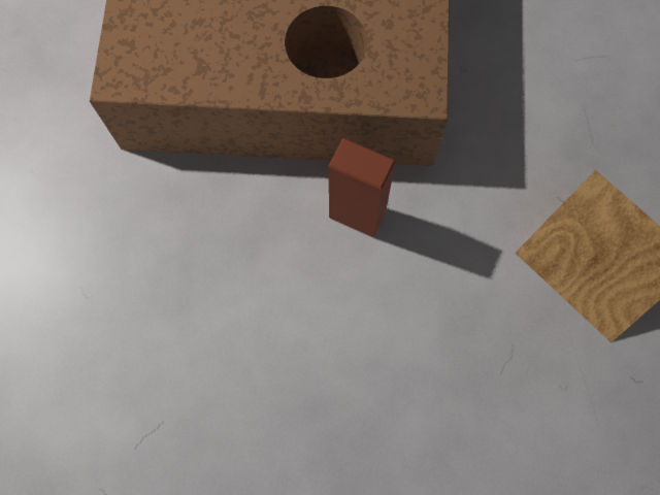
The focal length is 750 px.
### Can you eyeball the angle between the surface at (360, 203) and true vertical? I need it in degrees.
0 degrees

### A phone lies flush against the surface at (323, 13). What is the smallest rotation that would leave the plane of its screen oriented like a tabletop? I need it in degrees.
90 degrees

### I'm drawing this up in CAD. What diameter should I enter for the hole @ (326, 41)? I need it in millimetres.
37 mm

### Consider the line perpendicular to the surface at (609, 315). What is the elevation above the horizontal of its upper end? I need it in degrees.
52 degrees

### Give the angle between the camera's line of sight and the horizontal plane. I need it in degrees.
73 degrees

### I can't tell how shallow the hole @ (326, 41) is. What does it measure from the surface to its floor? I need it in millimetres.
38 mm

